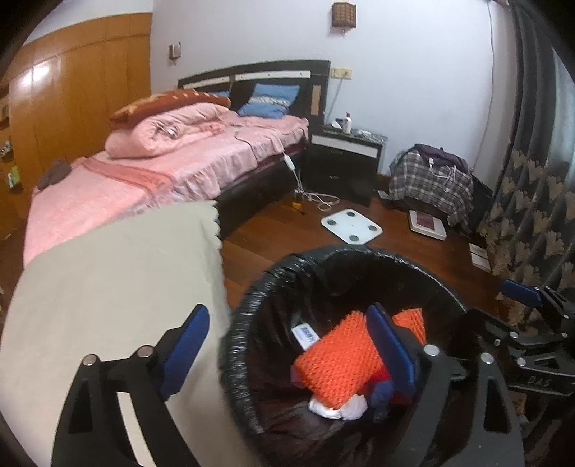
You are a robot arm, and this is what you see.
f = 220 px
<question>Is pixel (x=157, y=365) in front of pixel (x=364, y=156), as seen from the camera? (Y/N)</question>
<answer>Y</answer>
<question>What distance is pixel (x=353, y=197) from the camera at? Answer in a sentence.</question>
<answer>The range from the camera to pixel (x=353, y=197) is 1.483m.</answer>
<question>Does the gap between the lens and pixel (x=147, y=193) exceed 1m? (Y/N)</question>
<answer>N</answer>
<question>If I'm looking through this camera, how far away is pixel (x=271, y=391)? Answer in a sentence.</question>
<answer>From the viewpoint of this photo, pixel (x=271, y=391) is 0.197m away.</answer>
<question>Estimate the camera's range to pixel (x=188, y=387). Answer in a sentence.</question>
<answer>The range from the camera to pixel (x=188, y=387) is 0.179m.</answer>
